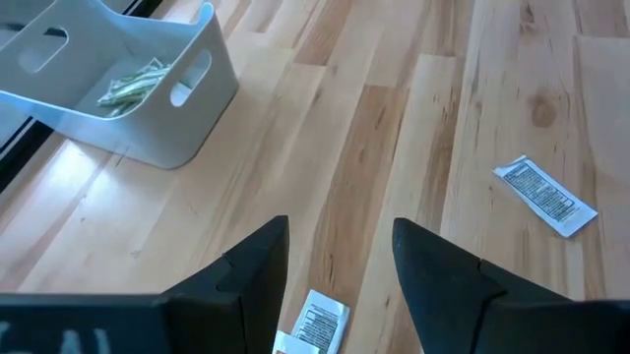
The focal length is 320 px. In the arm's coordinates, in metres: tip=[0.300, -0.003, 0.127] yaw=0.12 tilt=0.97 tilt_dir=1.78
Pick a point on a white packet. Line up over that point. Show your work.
White packet: pixel (317, 323)
Going straight down, the gripper lands at: (356, 315)
Gap right in the picture ~ -0.026 m
Gap up in the picture ~ -0.004 m
Picture right, in the arm's axes = (cos(yaw), sin(yaw)) = (cos(0.12), sin(0.12)) = (0.993, 0.120)
Picture up, in the arm's axes = (-sin(yaw), cos(yaw)) = (-0.120, 0.993)
Move = gap right * picture right + gap up * picture up = -0.026 * (0.993, 0.120) + (-0.004) * (-0.120, 0.993) = (-0.025, -0.007) m
Target = tip + move = (0.300, -0.003) + (-0.025, -0.007) = (0.275, -0.010) m
Distance to move = sqrt((-0.025)**2 + (-0.007)**2) = 0.026 m
Lined up already (within 0.02 m)? 0.026 >= 0.02, so no
